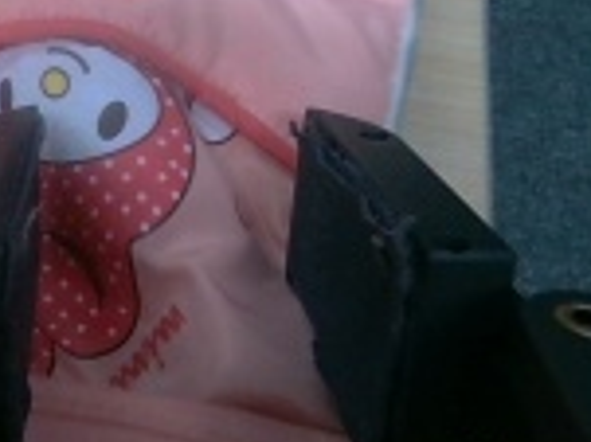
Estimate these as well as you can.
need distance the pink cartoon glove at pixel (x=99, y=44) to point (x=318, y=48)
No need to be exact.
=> About 0.03 m
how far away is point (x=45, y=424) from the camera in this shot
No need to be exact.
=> About 0.09 m
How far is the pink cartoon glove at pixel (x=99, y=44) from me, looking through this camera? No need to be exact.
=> About 0.10 m
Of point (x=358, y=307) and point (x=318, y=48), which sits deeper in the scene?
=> Point (x=318, y=48)
